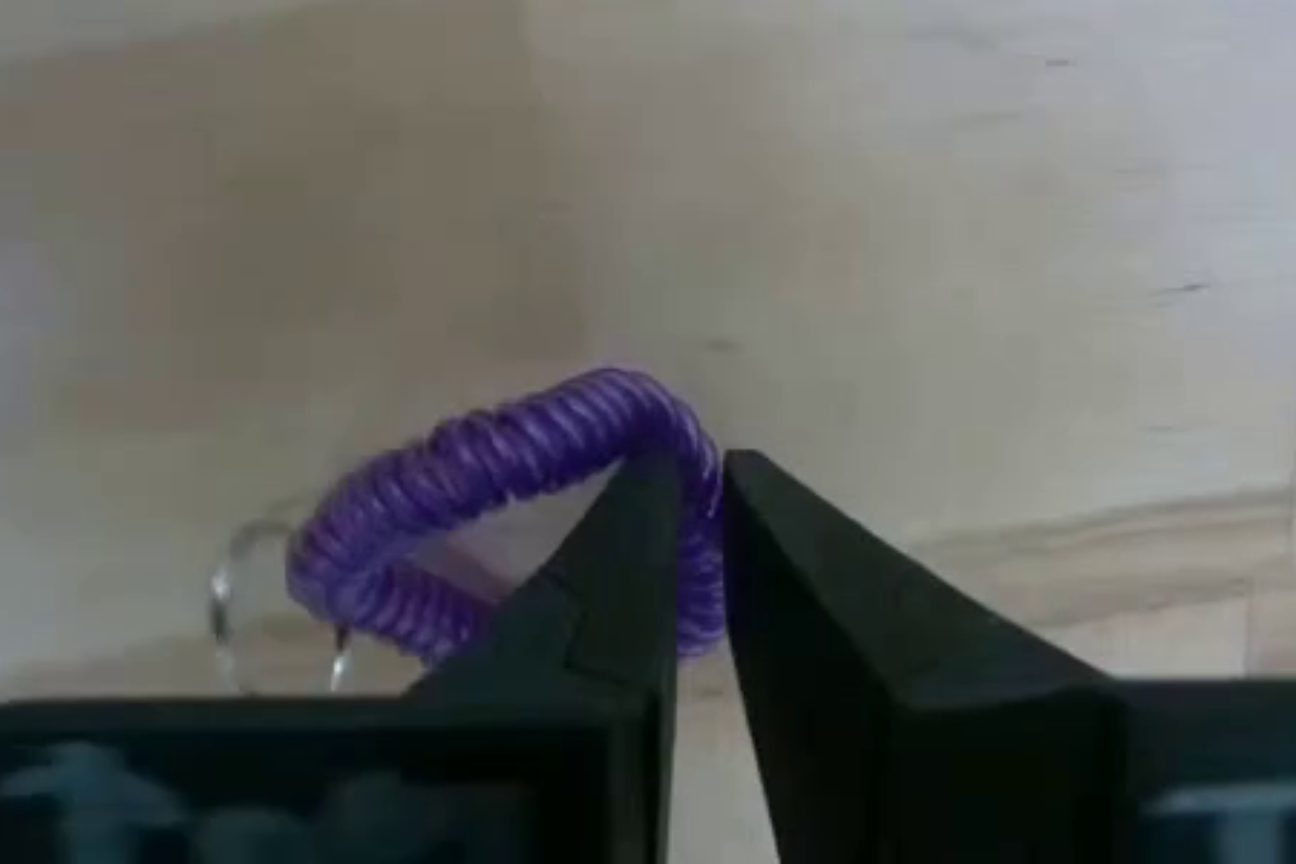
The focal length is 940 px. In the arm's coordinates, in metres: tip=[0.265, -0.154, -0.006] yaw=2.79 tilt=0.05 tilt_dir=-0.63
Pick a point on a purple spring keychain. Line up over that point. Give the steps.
Purple spring keychain: pixel (488, 505)
Where the gripper would land: (714, 491)
Offset right in the picture ~ -0.026 m
Offset up in the picture ~ 0.001 m
Picture right, in the arm's axes = (cos(yaw), sin(yaw)) = (cos(2.79), sin(2.79)) = (-0.939, 0.344)
Picture up, in the arm's axes = (-sin(yaw), cos(yaw)) = (-0.344, -0.939)
Move = offset right * picture right + offset up * picture up = -0.026 * (-0.939, 0.344) + 0.001 * (-0.344, -0.939) = (0.024, -0.010) m
New position = tip + move = (0.265, -0.154) + (0.024, -0.010) = (0.289, -0.164) m
Distance to move = sqrt(0.024**2 + (-0.010)**2) = 0.026 m
Lined up to begin with (within 0.02 m)? 0.026 >= 0.02, so no
